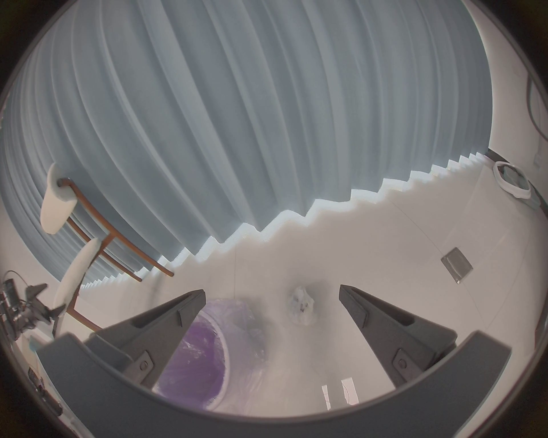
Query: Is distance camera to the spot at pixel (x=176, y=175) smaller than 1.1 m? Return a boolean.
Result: true
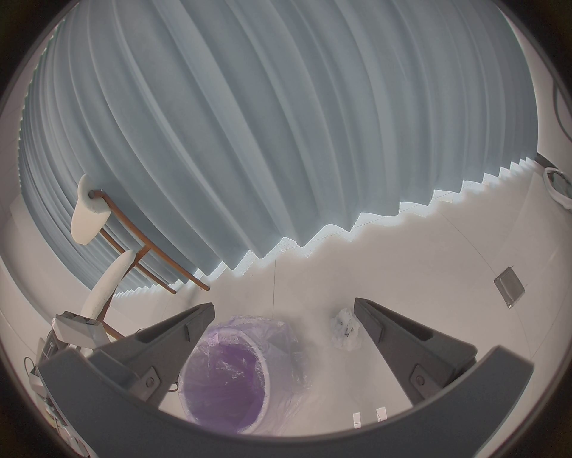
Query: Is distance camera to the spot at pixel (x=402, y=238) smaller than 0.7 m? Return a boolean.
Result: true
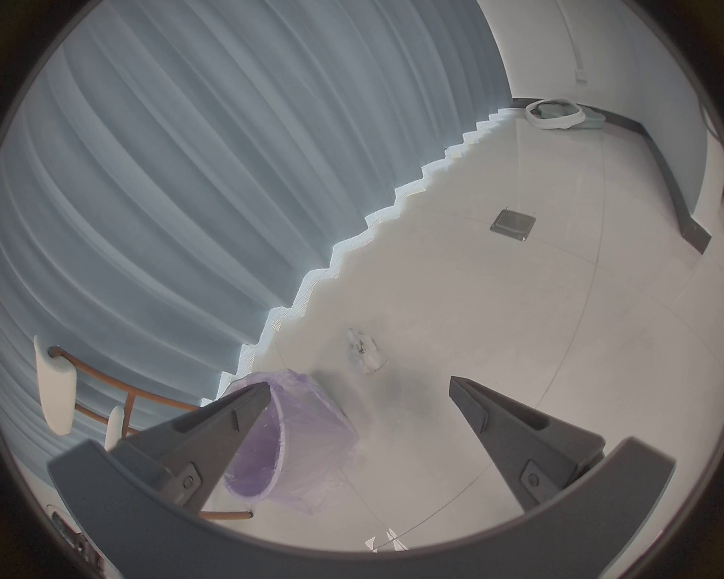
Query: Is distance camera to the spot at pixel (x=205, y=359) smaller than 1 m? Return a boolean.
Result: true
